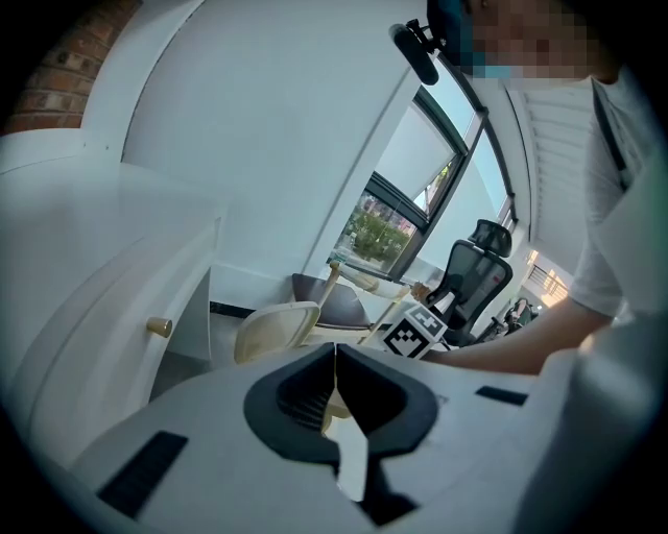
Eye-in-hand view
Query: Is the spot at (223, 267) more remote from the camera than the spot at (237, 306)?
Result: No
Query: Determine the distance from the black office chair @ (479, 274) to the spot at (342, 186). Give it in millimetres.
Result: Around 1003 millimeters
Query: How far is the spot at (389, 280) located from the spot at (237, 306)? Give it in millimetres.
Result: Around 1287 millimeters
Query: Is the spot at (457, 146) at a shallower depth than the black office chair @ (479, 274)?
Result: No
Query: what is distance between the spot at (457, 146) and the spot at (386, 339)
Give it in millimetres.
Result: Around 1715 millimeters
